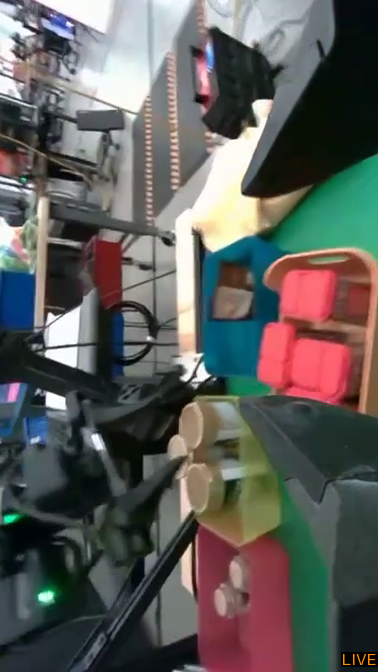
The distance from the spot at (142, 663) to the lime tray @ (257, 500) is 0.27 m.
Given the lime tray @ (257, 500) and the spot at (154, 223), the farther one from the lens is the spot at (154, 223).
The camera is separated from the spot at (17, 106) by 3.72 m.
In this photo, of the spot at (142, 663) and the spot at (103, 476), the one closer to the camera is the spot at (103, 476).
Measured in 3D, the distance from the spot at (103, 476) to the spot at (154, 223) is 3.08 m.
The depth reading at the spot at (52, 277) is 2.92 m.
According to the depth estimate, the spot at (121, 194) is 4.17 m from the camera.
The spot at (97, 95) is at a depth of 5.09 m.
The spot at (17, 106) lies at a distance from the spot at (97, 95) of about 1.82 m.
